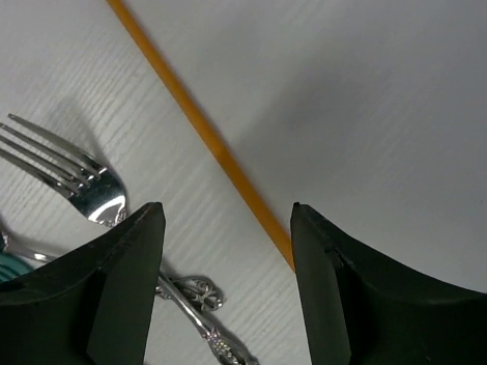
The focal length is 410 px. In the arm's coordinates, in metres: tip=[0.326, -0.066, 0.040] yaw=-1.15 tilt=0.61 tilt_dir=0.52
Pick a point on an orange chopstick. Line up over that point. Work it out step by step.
Orange chopstick: pixel (177, 95)
Going straight down, the gripper lands at: (232, 182)
Error right in the picture ~ -0.024 m
Error up in the picture ~ 0.038 m
Picture right, in the arm's axes = (cos(yaw), sin(yaw)) = (cos(-1.15), sin(-1.15)) = (0.408, -0.913)
Picture up, in the arm's axes = (-sin(yaw), cos(yaw)) = (0.913, 0.408)
Move = error right * picture right + error up * picture up = -0.024 * (0.408, -0.913) + 0.038 * (0.913, 0.408) = (0.025, 0.037) m
New position = tip + move = (0.326, -0.066) + (0.025, 0.037) = (0.351, -0.029) m
Length of the move = sqrt(0.025**2 + 0.037**2) = 0.045 m
Lined up before the move (within 0.02 m)? 0.045 >= 0.02, so no
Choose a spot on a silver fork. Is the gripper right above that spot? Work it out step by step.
Silver fork: pixel (74, 178)
Going straight down, the gripper lands at: (232, 182)
Error right in the picture ~ -0.073 m
Error up in the picture ~ 0.002 m
Picture right, in the arm's axes = (cos(yaw), sin(yaw)) = (cos(-1.15), sin(-1.15)) = (0.408, -0.913)
Picture up, in the arm's axes = (-sin(yaw), cos(yaw)) = (0.913, 0.408)
Move = error right * picture right + error up * picture up = -0.073 * (0.408, -0.913) + 0.002 * (0.913, 0.408) = (-0.028, 0.067) m
New position = tip + move = (0.326, -0.066) + (-0.028, 0.067) = (0.298, 0.001) m
Length of the move = sqrt((-0.028)**2 + 0.067**2) = 0.073 m
Lined up (within 0.02 m)? 0.073 >= 0.02, so no
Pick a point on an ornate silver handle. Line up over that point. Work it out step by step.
Ornate silver handle: pixel (229, 344)
Going straight down, the gripper lands at: (232, 182)
Error right in the picture ~ -0.003 m
Error up in the picture ~ -0.087 m
Picture right, in the arm's axes = (cos(yaw), sin(yaw)) = (cos(-1.15), sin(-1.15)) = (0.408, -0.913)
Picture up, in the arm's axes = (-sin(yaw), cos(yaw)) = (0.913, 0.408)
Move = error right * picture right + error up * picture up = -0.003 * (0.408, -0.913) + (-0.087) * (0.913, 0.408) = (-0.081, -0.033) m
New position = tip + move = (0.326, -0.066) + (-0.081, -0.033) = (0.245, -0.099) m
Length of the move = sqrt((-0.081)**2 + (-0.033)**2) = 0.087 m
Lined up before the move (within 0.02 m)? 0.087 >= 0.02, so no
